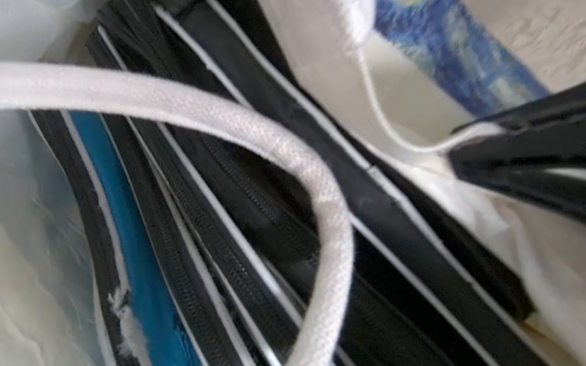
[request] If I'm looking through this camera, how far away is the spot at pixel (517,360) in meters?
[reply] 0.181 m.
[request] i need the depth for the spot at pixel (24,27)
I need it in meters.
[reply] 0.207 m.
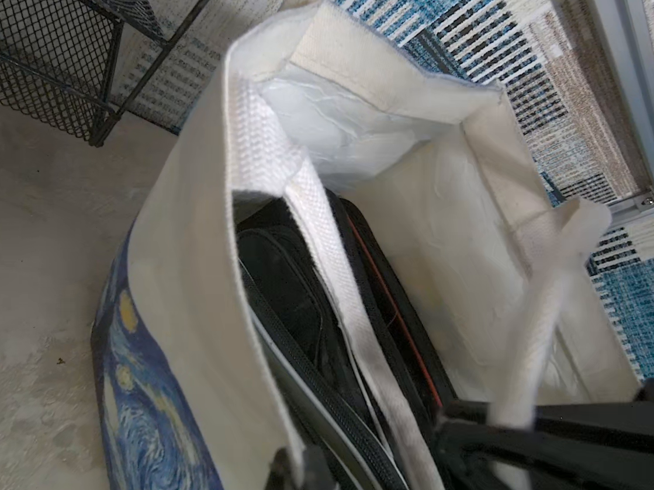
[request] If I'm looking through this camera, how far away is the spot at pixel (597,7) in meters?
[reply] 0.355 m.
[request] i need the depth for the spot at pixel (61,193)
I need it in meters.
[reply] 0.308 m.
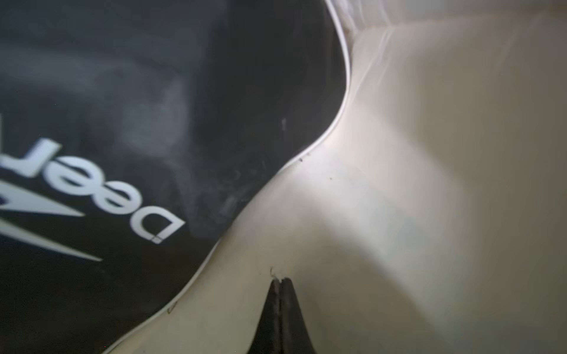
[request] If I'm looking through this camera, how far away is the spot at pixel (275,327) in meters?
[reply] 0.067 m.
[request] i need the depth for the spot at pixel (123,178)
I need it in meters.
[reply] 0.088 m.
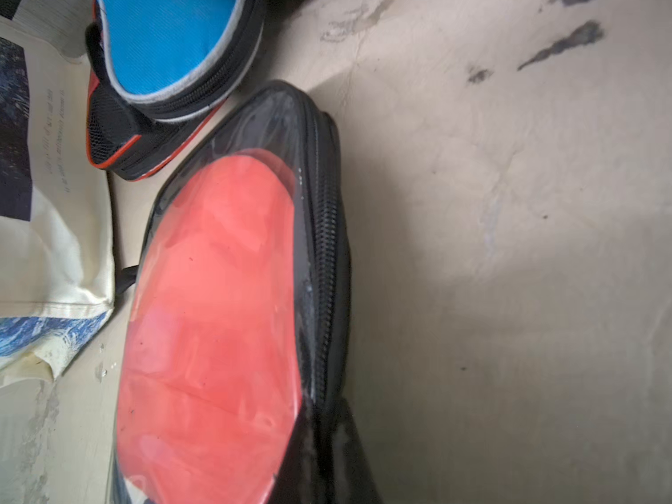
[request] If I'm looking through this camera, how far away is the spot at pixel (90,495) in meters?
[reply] 0.247 m.
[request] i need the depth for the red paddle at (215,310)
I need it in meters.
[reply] 0.135 m.
